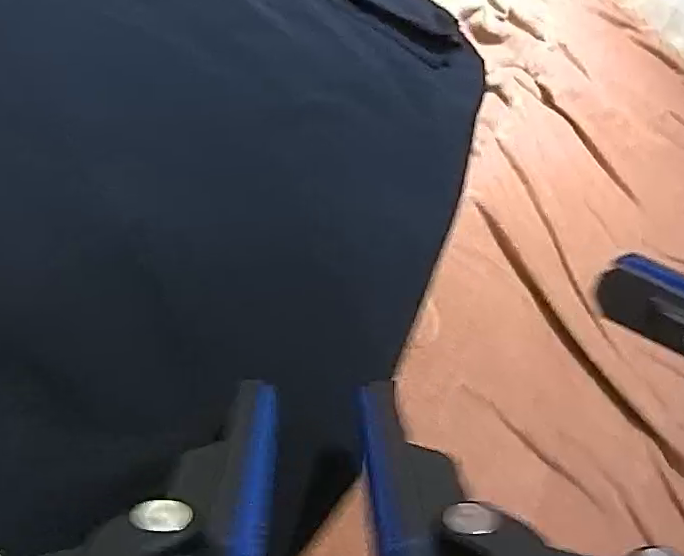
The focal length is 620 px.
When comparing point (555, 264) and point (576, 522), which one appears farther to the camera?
point (555, 264)

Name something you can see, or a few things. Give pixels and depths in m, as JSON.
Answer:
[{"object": "orange-brown duvet", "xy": [586, 247], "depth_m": 0.483}]

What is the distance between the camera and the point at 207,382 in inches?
5.02

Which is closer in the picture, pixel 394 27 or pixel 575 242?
pixel 394 27

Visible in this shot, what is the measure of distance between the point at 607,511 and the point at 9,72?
0.39 metres

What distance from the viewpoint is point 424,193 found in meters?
0.19

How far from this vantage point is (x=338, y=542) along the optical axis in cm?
27.1

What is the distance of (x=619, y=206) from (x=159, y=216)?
508mm

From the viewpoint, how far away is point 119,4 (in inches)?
7.08

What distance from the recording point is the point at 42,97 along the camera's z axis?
5.81 inches

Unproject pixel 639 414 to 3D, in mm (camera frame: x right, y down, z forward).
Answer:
(218, 102, 407)

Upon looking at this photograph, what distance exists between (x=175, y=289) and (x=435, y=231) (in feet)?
0.28

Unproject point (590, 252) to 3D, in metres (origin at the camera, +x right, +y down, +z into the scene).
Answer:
(0.207, -0.019, 0.482)

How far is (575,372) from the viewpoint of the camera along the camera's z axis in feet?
1.32

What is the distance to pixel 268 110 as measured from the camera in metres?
0.18

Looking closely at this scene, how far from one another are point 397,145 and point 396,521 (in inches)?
5.62

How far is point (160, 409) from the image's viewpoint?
0.12 m

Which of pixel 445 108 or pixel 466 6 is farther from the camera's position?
pixel 466 6
